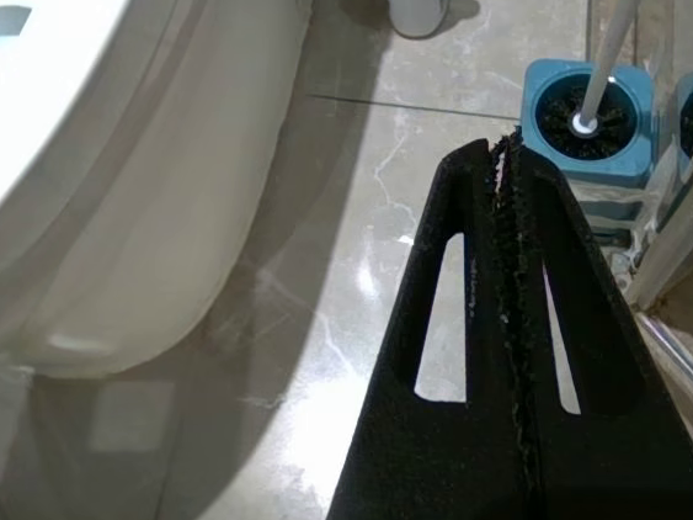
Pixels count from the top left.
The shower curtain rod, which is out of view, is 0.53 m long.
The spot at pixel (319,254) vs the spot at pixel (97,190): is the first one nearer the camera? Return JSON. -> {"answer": false}
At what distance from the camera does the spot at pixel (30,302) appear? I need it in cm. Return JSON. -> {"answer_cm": 48.7}
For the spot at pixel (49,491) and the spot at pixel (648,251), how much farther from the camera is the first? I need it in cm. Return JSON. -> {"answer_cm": 11.9}
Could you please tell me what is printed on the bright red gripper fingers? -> The gripper fingers are black, not red.
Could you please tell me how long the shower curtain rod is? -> The shower curtain rod is 0.53 m long.
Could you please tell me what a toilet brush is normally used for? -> It is normally used for scrubbing the inside of a toilet bowl clean.
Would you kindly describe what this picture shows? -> A black gripper points down over a shiny, marble-patterned tiled floor, with a rounded white bathroom fixture on the left and a brush in a holder at the upper right.
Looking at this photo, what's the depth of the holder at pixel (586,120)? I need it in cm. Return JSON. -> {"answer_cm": 58.6}
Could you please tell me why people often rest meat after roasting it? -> Resting lets the juices settle back into the meat, so less is lost when it is carved.
